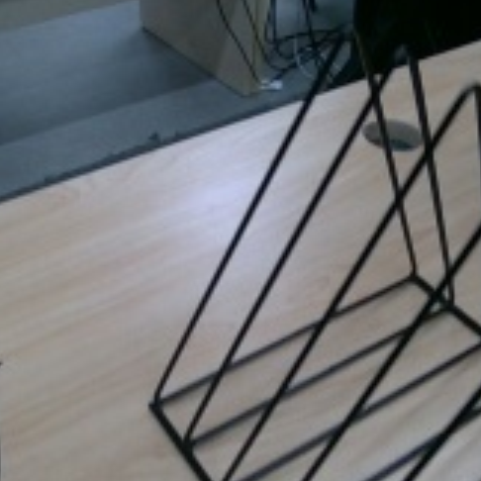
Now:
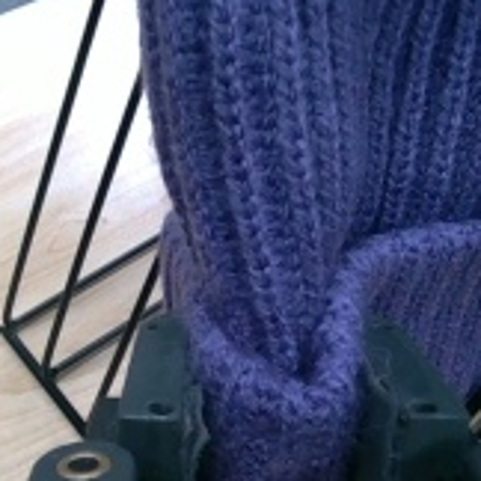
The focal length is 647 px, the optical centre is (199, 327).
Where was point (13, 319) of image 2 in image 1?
[162, 396]
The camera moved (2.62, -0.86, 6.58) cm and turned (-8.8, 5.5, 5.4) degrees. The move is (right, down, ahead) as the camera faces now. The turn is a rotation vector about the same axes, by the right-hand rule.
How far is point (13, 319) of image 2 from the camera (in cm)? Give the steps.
In image 1: (162, 396)
Lens distortion: small
Without the rotation = (162, 396) rotated by (8.8, -5.5, -5.4) degrees = (101, 303)
Parallax in x = 101 - 13 = 88 px
Pixels from centre = 101 - 199 = -98 px
Depth = (focal length × move right - pixels from centre × move ahead) / parallax = (647 × 2.62 - (-98) × 6.58) / 88 = (1695.14 - (-644.84)) / 88 = 2339.98 / 88 = 26.6 cm
